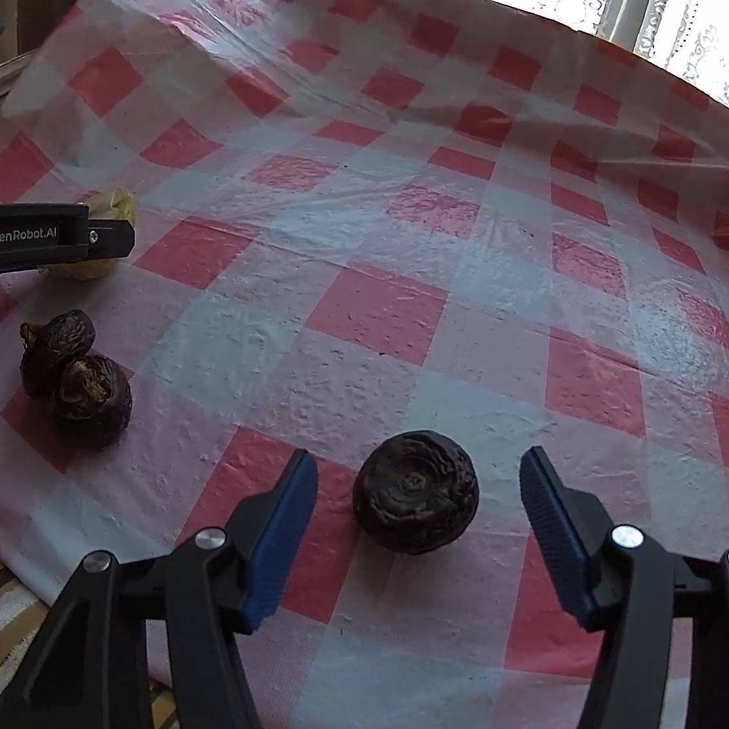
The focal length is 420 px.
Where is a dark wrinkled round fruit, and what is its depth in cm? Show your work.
Pixel: (416, 494)
Edges: (378, 544), (455, 442)
Apparent size = sqrt((455 - 378)**2 + (544 - 442)**2) = 128 px
Physical size ~ 3.9 cm
Depth = focal length * physical size / apparent size = 420 * 3.9 / 128 = 12.8 cm
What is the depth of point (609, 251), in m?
0.297
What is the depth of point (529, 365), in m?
0.195
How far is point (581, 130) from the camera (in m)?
0.418
